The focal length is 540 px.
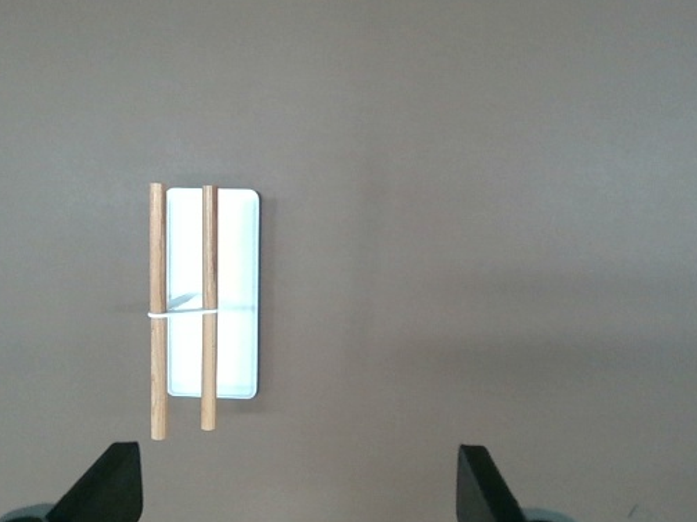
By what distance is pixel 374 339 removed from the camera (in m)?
0.614

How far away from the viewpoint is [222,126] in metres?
0.600

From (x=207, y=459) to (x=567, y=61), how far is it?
0.608m

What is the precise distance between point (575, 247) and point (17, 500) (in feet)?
2.372

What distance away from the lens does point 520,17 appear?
592 millimetres

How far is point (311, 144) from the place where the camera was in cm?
60.1

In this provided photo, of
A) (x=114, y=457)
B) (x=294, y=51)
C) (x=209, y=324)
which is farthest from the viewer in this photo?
(x=294, y=51)

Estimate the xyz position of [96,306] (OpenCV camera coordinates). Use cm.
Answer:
(-29.3, 5.3, 61.3)

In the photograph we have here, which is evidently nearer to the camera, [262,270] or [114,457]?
[114,457]

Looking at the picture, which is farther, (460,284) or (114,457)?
(460,284)

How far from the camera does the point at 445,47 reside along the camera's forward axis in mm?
595

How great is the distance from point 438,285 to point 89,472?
1.674 ft

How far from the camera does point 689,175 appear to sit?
60.2 centimetres

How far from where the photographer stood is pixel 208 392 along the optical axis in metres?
0.519

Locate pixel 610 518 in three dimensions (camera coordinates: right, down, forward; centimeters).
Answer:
(30.7, 30.2, 62.5)

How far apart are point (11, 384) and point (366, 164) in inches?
19.32

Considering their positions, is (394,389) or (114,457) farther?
(394,389)

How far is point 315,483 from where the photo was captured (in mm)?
624

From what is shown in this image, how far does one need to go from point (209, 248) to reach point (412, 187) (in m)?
0.235

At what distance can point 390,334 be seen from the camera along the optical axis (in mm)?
613

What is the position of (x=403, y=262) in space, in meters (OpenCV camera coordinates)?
(0.062, 0.002, 0.608)

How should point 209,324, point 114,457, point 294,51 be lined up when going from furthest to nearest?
point 294,51 → point 209,324 → point 114,457

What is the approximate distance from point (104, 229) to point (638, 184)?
1.976 feet
